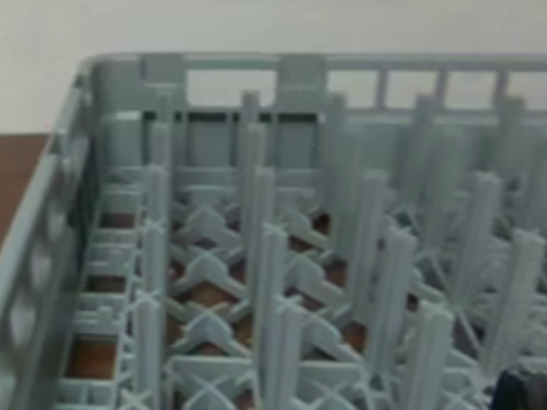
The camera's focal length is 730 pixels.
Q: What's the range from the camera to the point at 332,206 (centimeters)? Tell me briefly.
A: Along the camera's viewing axis, the point at 332,206 is 50.5 centimetres out.
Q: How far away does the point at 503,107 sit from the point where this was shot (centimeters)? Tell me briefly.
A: In this image, the depth of the point at 503,107 is roughly 53.3 centimetres.
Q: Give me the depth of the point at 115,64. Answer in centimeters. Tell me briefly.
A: In camera coordinates, the point at 115,64 has a depth of 48.9 centimetres.
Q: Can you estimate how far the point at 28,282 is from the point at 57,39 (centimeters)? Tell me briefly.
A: As the crow flies, the point at 57,39 to the point at 28,282 is 33.1 centimetres.
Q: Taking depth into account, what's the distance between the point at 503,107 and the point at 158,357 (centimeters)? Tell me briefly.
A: Measured in 3D, the distance from the point at 503,107 to the point at 158,357 is 31.0 centimetres.
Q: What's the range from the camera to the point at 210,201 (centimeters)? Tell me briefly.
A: In this image, the depth of the point at 210,201 is roughly 50.2 centimetres.
